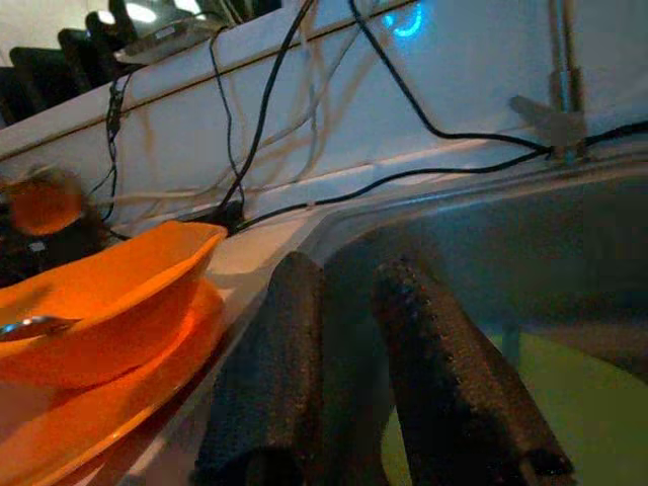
Q: What depth would a depth sensor at the camera report for the surface at 449,375 in mm?
A: 63 millimetres
Q: What's the range from the camera to the surface at 58,139 in mm?
A: 644 millimetres
Q: Seen from the camera, which is farther off, the surface at 165,30 or the surface at 193,101?
A: the surface at 193,101
Q: How far is the surface at 466,172 from where the picture was taken in mm?
A: 452 millimetres
Q: the depth at the surface at 468,88 in mm?
A: 436 millimetres
Q: Please tell me the depth of the surface at 443,144 as seen from the camera. Report lengths in mm.
A: 467 millimetres
